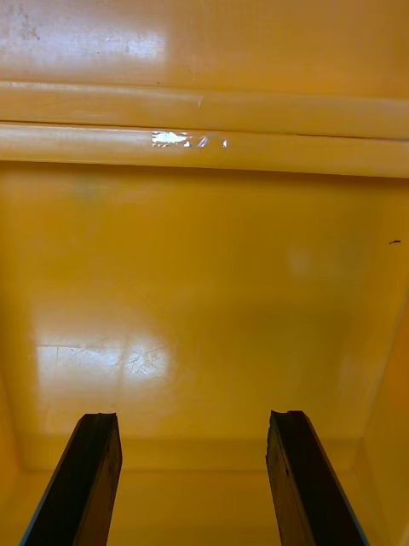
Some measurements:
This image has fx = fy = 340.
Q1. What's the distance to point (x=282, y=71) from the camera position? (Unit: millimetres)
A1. I'd estimate 186 millimetres.

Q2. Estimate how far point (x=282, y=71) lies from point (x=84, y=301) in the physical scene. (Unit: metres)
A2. 0.190 metres or so.

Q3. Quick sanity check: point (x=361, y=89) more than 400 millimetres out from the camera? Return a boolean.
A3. false

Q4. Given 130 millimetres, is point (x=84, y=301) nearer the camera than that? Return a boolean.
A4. false

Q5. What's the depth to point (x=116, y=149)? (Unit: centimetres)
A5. It's 13.8 centimetres away.

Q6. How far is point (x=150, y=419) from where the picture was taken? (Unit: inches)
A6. Somewhere near 10.8 inches.

